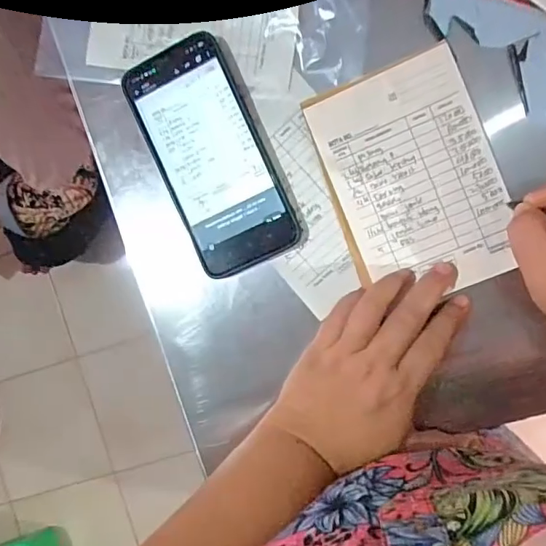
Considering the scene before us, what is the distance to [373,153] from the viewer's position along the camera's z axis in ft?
1.17

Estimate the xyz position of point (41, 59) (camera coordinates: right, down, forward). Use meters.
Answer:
(-0.180, -0.166, 0.395)

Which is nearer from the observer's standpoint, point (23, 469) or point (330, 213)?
point (330, 213)

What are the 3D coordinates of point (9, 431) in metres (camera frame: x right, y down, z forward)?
(-0.674, 0.404, 1.299)

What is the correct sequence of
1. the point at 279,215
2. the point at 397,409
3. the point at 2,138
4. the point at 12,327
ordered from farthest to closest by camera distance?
1. the point at 12,327
2. the point at 2,138
3. the point at 279,215
4. the point at 397,409

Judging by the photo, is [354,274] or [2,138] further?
[2,138]

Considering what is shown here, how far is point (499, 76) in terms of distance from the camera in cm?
34.1

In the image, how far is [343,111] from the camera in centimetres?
35.5

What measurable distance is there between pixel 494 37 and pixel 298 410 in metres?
0.28

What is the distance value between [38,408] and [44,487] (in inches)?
7.70

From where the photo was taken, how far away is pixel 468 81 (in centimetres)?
34.5

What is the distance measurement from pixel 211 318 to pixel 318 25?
8.72 inches

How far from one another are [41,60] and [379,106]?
262 mm

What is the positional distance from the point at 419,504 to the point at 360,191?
202mm

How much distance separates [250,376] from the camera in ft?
1.27

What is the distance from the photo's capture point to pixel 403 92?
1.142ft

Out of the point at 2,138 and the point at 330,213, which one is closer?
the point at 330,213

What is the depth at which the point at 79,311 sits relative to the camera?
1.24 meters

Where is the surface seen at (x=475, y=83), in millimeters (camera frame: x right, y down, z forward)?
(137, -128, 344)

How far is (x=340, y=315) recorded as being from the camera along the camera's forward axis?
1.148 feet

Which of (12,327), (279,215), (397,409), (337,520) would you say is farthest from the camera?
(12,327)

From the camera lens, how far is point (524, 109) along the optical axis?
340mm

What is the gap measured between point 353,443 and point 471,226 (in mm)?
167
